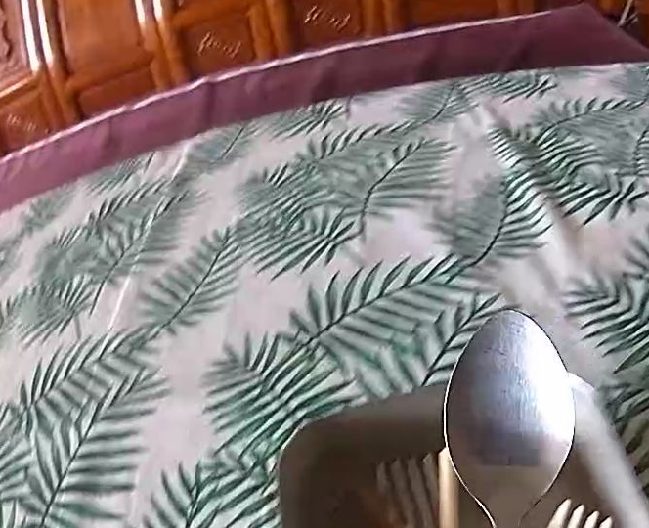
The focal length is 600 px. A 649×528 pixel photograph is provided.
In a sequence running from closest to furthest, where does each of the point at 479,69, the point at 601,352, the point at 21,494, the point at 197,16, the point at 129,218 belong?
the point at 601,352
the point at 21,494
the point at 129,218
the point at 479,69
the point at 197,16

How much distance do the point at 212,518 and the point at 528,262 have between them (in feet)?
0.76

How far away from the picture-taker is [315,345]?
13.31 inches

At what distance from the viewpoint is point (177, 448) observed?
12.02 inches

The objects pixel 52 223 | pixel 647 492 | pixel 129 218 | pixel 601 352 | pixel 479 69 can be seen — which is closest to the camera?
pixel 647 492

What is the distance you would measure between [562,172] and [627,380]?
20.8cm

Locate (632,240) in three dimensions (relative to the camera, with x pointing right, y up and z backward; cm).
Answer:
(19.3, 2.2, -34.9)

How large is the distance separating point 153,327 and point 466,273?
0.21 m

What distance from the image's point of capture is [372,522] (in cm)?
21.9

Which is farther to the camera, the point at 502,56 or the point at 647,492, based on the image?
the point at 502,56

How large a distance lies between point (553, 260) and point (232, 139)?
1.183ft

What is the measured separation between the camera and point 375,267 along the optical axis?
379mm

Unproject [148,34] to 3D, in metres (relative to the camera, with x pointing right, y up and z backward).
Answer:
(-0.396, 0.491, -1.180)

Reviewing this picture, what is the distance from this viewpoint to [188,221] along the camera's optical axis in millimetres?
488

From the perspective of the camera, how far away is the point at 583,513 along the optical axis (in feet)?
0.63

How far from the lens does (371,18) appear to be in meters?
1.17

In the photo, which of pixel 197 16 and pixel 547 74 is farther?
pixel 197 16

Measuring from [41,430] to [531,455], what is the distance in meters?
0.32

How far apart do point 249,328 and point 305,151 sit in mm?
221

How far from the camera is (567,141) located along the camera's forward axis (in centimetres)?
46.3

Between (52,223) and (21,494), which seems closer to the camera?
(21,494)

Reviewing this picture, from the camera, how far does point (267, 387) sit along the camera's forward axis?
1.049ft

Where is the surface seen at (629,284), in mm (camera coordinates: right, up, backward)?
(175, -7, -317)
